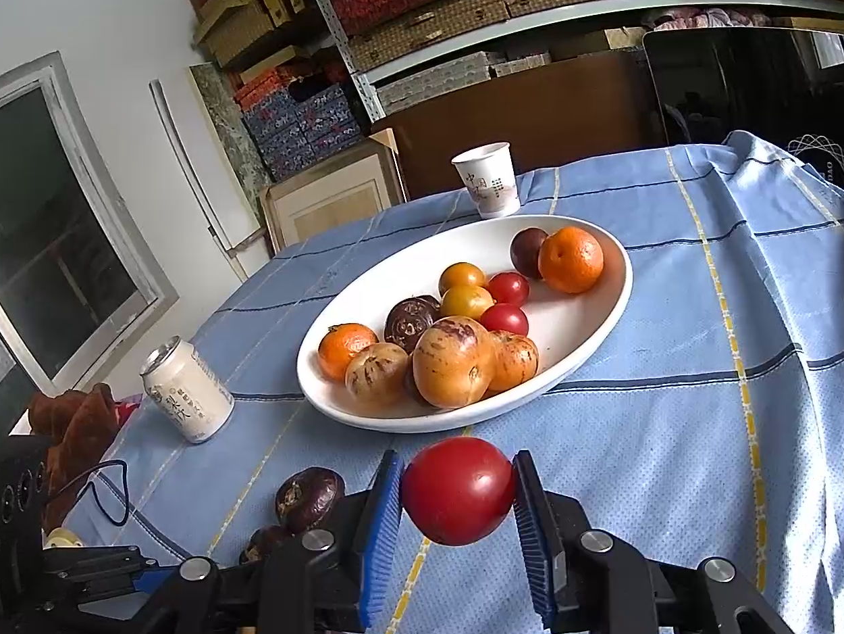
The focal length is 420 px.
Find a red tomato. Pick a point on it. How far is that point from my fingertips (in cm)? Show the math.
Where the fingertips would meet: pixel (463, 472), depth ≈ 12.9 cm
Red tomato: pixel (457, 489), depth ≈ 10.4 cm
Forward = object depth − fingertip depth = 10.4 − 12.9 = -2.5 cm
Right of the fingertips ≈ -0.2 cm
Down from the fingertips ≈ -0.3 cm
Distance = √(forward² + right² + down²) = √((-2.5)² + (-0.2)² + (-0.3)²) = 2.5 cm
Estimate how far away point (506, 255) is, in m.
0.38
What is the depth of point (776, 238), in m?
0.27
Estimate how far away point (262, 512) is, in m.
0.24
